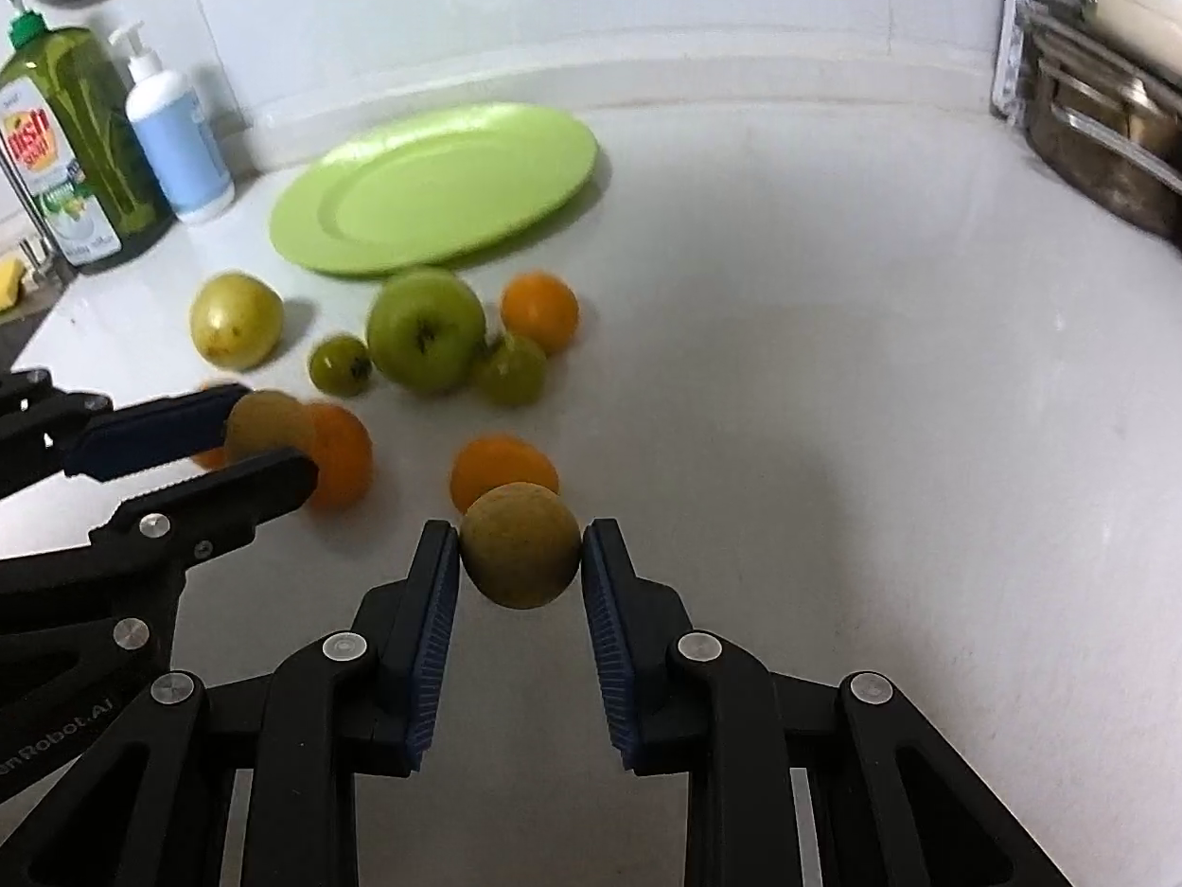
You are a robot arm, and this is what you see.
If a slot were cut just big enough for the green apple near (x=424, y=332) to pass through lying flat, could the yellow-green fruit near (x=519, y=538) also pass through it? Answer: Yes
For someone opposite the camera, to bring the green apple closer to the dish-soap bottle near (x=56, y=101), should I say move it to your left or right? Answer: Right
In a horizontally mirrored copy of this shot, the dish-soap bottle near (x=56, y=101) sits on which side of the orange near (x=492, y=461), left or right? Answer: Right
